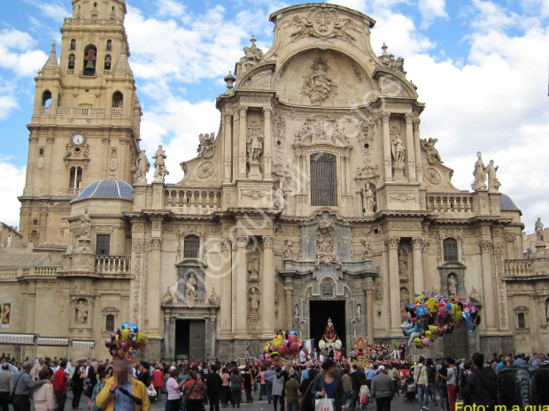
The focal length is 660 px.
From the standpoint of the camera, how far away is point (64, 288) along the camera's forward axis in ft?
124

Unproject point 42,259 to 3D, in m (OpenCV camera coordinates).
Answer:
(-16.11, 3.75, 46.57)

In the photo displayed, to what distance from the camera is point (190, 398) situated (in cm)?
1610

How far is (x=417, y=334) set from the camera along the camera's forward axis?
981 inches

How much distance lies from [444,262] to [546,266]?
19.7ft

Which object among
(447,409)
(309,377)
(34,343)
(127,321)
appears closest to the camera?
(309,377)

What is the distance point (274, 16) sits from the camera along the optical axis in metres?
41.8

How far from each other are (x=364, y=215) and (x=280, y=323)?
8163 mm

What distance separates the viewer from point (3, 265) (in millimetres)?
43882

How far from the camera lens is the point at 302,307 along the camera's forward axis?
3788cm

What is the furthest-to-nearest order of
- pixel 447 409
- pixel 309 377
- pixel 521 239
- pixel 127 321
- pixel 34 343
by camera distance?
pixel 521 239 > pixel 127 321 > pixel 34 343 > pixel 447 409 > pixel 309 377

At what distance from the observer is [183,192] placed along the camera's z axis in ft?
126

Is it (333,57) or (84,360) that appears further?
(333,57)

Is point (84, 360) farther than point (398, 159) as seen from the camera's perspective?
No

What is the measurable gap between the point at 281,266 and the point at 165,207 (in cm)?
751

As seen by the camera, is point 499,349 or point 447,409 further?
point 499,349

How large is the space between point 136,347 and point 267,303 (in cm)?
907

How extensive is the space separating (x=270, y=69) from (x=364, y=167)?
326 inches

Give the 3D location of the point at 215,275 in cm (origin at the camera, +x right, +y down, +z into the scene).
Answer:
(-333, 395, 3767)

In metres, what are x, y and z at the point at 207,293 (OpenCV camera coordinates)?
(-3.76, 4.93, 37.50)

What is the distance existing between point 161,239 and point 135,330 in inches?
357

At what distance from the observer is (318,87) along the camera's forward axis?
41758 millimetres

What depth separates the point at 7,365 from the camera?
16.2 meters
